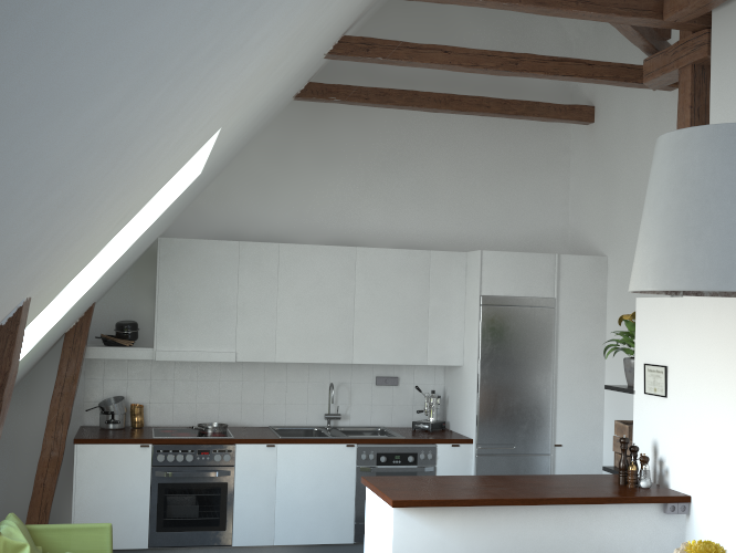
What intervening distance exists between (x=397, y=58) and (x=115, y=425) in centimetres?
343

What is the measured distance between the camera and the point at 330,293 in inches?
297

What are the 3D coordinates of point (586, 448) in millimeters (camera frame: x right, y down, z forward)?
(1717, 1351, 7675)

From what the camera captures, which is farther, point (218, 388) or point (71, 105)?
point (218, 388)

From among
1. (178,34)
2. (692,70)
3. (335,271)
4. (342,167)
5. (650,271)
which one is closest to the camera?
(178,34)

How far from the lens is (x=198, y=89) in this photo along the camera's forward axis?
93.7 inches

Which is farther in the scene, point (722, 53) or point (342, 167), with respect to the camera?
point (342, 167)

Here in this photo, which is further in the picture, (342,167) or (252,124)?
(342,167)

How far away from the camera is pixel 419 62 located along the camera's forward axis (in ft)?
21.0

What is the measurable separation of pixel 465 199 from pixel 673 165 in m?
5.27

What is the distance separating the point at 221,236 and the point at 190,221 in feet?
0.87

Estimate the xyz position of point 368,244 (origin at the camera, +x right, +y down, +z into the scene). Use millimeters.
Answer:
(5, -260, 8098)

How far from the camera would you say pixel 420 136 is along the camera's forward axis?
823 centimetres

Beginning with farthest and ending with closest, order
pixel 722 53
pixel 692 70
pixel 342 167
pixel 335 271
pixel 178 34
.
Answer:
pixel 342 167 → pixel 335 271 → pixel 692 70 → pixel 722 53 → pixel 178 34

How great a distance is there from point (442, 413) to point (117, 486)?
8.98 feet

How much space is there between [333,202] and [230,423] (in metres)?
1.96

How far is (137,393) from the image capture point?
7.65 m

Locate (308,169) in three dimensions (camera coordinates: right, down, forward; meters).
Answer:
(-0.48, -0.87, 8.00)

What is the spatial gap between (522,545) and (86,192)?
3.63m

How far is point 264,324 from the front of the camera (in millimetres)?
7423

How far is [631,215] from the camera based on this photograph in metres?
7.41

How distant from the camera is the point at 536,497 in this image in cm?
512

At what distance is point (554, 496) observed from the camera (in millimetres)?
5175
